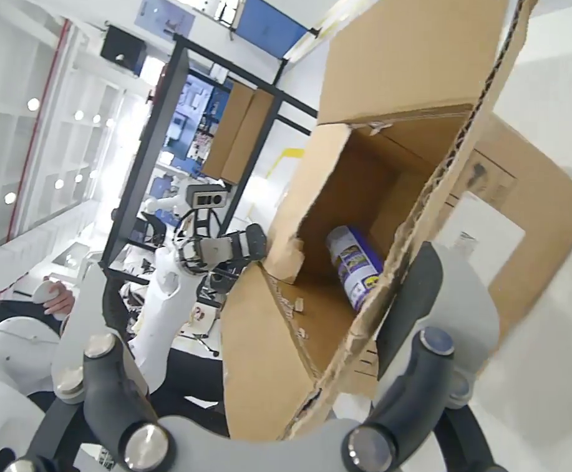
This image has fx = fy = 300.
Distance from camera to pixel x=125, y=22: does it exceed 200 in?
nope
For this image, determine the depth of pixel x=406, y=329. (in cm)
The depth is 8 cm.
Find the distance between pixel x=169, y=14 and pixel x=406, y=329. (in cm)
It's about 417 cm.
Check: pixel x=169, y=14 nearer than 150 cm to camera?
nope
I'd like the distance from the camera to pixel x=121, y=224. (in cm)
Somewhere near 91 cm.
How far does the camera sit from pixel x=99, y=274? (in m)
The camera is 0.10 m from pixel x=99, y=274.
